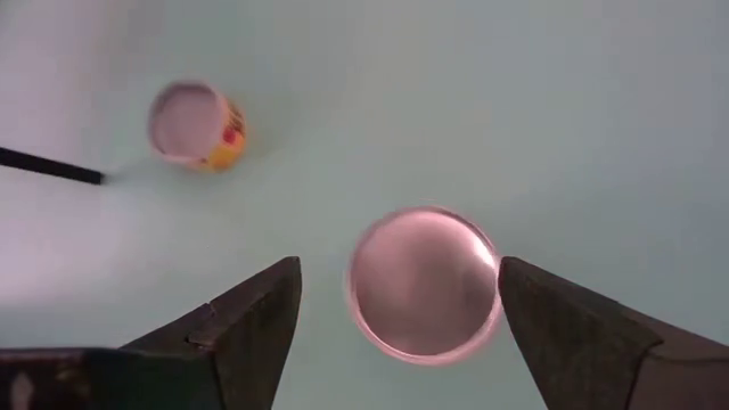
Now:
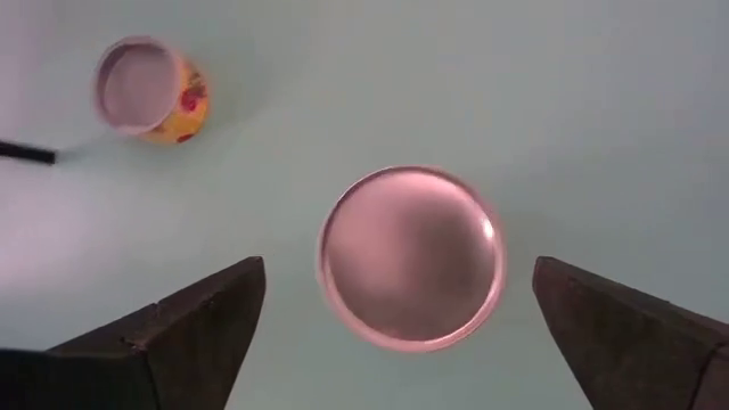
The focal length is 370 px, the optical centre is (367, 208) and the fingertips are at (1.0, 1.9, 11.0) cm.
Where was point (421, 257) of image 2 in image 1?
[433, 285]
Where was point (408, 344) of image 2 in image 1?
[417, 358]
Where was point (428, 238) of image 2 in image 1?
[441, 270]
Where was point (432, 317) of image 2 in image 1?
[438, 336]
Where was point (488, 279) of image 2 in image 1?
[488, 305]
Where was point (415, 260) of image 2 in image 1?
[428, 287]
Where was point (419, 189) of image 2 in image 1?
[437, 228]
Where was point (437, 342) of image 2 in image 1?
[443, 357]
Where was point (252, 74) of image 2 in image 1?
[286, 114]
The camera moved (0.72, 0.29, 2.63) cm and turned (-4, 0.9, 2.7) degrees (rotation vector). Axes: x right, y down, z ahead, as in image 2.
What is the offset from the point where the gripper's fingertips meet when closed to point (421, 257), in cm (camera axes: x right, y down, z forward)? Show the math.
Match in image 1: (433, 285)
Lens distortion: small
With the camera's turn undone = (433, 285) rotated by (4, -0.9, -2.7) degrees = (429, 255)
Shift in x = 429 - 421 = 8 px, too small to triangulate
Estimated depth: about 12.6 cm
Right of the camera = (x - centre x) * depth / focal length = (421 - 367) * 12.6 / 370 = 1.8 cm
Down from the camera = (y - centre y) * depth / focal length = (257 - 208) * 12.6 / 370 = 1.7 cm
Offset = (right, down, depth) - fingertips = (1.8, 1.7, 12.6) - (1.0, 1.9, 11.0) = (0.8, -0.2, 1.6) cm
Between the fingers? no
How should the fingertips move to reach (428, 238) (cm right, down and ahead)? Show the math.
Match in image 1: (441, 270)
Lens distortion: small
With the camera's turn undone = (441, 270) rotated by (4, -0.9, -2.7) degrees = (437, 240)
Shift in x = 437 - 428 = 9 px, too small to triangulate
Estimated depth: about 12.6 cm
Right of the camera = (x - centre x) * depth / focal length = (428 - 367) * 12.6 / 370 = 2.1 cm
Down from the camera = (y - centre y) * depth / focal length = (238 - 208) * 12.6 / 370 = 1.0 cm
Offset = (right, down, depth) - fingertips = (2.1, 1.0, 12.6) - (1.0, 1.9, 11.0) = (1.1, -0.9, 1.6) cm
Between the fingers? no
